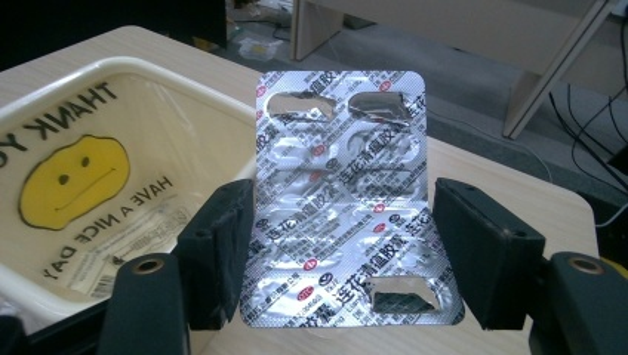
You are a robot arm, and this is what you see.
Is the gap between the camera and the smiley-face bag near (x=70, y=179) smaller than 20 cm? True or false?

False

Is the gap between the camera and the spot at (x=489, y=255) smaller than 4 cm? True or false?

False

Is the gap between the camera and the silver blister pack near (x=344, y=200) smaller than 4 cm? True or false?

False

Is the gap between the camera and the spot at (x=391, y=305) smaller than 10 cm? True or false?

True

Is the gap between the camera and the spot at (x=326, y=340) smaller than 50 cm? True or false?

True

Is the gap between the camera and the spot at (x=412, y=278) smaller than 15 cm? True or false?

True

